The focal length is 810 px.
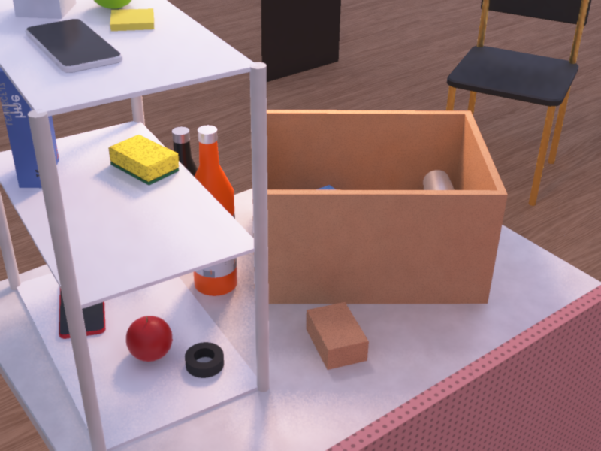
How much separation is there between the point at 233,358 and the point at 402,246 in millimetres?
327

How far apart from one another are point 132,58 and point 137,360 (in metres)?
0.513

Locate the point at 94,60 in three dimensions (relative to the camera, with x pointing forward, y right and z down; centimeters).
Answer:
(91.6, -23.4, -18.7)

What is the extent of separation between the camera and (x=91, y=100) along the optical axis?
84.8 cm

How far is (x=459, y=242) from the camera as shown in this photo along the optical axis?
4.324 feet

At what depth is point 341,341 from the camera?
1.243 m

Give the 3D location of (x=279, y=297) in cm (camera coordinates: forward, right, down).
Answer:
(137.5, -3.5, 12.2)

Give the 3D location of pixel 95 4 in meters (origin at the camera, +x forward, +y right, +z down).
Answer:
(1.101, -0.280, -0.301)

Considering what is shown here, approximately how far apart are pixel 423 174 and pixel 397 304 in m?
0.311

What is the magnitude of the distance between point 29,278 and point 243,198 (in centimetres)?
45.5

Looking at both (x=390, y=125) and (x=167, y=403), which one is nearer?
(x=167, y=403)

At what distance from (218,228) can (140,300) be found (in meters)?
0.338

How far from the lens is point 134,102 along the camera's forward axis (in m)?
1.350

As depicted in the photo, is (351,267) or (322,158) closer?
(351,267)

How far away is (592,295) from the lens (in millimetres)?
1029

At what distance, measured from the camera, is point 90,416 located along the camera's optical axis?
1051 millimetres

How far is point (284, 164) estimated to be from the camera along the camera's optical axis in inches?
61.43

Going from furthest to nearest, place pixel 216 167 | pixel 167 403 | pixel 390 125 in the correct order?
pixel 390 125 → pixel 216 167 → pixel 167 403

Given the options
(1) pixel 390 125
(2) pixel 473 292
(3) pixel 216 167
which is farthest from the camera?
(1) pixel 390 125

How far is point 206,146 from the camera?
1263mm

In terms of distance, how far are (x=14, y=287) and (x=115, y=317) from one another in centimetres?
20.4

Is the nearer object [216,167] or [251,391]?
[251,391]

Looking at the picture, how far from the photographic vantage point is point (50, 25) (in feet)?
3.308
